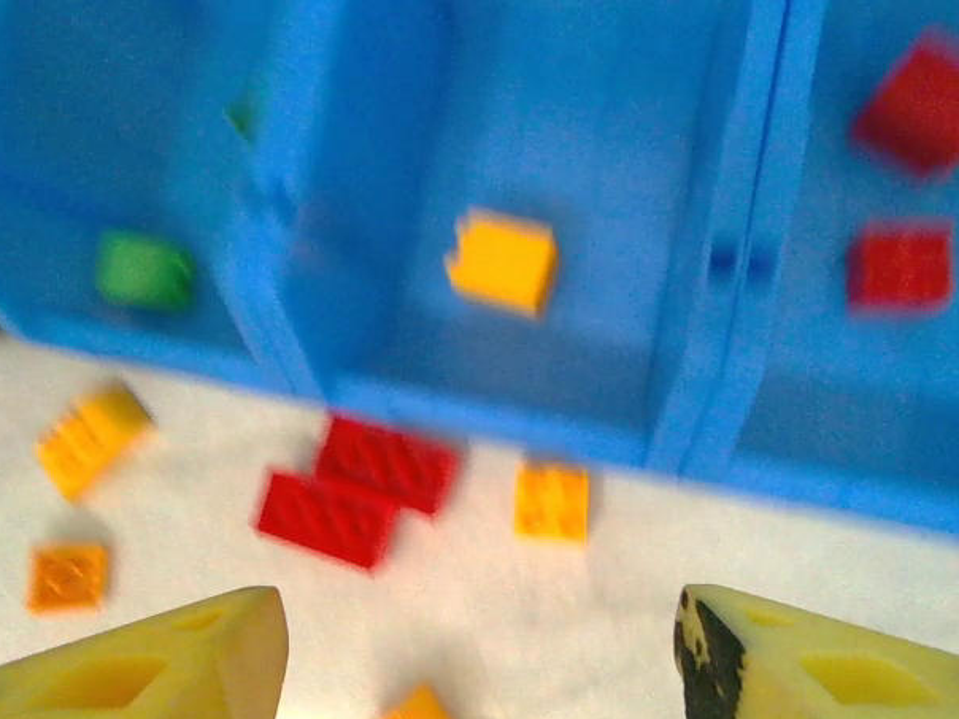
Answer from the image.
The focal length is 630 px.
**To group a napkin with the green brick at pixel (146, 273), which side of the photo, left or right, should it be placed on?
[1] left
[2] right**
1

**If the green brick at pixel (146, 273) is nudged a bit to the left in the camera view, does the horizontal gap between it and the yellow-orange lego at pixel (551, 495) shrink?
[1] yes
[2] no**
2

